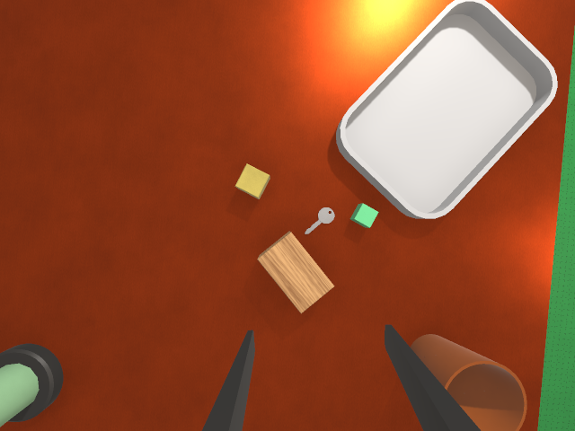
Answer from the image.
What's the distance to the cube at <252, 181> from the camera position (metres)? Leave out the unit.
0.38
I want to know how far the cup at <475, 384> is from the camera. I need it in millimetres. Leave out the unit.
370
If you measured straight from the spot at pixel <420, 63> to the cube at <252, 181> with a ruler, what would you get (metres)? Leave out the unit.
0.28
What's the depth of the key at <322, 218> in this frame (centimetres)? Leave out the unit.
41
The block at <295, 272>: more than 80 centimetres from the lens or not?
Nope.
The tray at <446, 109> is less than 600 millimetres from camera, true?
Yep.
